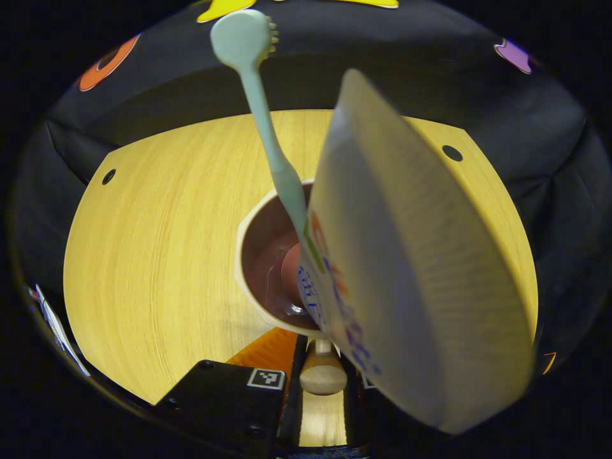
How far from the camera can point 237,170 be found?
0.354 meters

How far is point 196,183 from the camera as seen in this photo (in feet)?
1.155

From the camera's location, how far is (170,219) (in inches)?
13.49

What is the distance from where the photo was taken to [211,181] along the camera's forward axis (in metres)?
0.351

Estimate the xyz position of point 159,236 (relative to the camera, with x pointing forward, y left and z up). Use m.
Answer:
(0.331, 0.296, -0.012)

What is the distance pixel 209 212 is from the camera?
13.36 inches

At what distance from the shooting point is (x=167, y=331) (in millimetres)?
262

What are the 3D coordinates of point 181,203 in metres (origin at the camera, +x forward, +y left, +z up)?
(0.349, 0.249, 0.059)

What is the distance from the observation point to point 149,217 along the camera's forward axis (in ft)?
1.127

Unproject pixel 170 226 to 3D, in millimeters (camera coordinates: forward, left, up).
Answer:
(339, 268, 8)

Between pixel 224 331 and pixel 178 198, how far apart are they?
293mm

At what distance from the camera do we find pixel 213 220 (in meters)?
0.335

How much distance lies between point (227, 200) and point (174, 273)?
0.179 metres

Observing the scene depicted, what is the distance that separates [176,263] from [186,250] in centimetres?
3.3

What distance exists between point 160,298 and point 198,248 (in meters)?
0.138

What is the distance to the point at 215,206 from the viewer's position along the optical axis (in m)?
0.341
